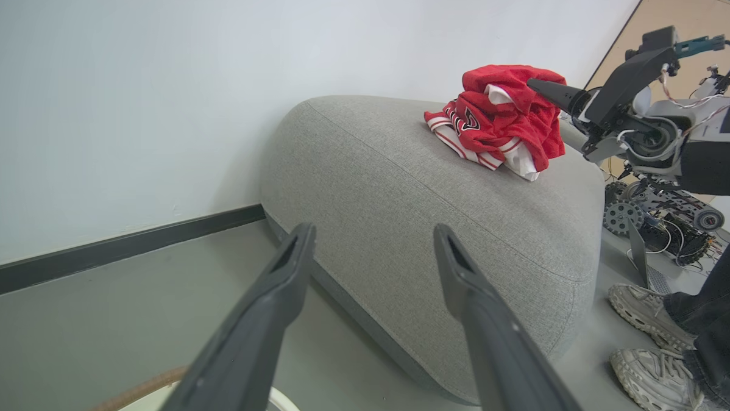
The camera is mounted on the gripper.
If I'm looking through this camera, how far away is the light-grey seat @ (418, 191) (centimeters)? Number only.
Answer: 38.3
The clothing @ (498, 121) — depth (centimeters)? Number only.
Answer: 42.0
How far back from the lens is the surface at (204, 42) (centimeters)? Number only.
Answer: 41.4
Let me know the depth of the surface at (485, 42). Report lengths in centimeters. Number only.
Answer: 90.2
In terms of distance from the camera, does the surface at (181, 71) exceed the surface at (643, 221)? (yes/no)
Answer: No.
What is the depth value of the surface at (318, 139) (centimeters)? Number only.
Answer: 46.0
